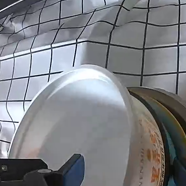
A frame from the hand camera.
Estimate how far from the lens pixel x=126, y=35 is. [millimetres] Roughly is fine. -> 330
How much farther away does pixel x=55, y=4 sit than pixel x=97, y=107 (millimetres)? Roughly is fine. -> 283
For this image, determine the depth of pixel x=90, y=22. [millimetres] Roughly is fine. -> 355
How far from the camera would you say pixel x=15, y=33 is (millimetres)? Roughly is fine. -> 506
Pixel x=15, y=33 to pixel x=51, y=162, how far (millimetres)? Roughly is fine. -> 386
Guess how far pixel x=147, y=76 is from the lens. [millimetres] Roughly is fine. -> 312
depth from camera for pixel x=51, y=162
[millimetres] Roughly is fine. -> 192
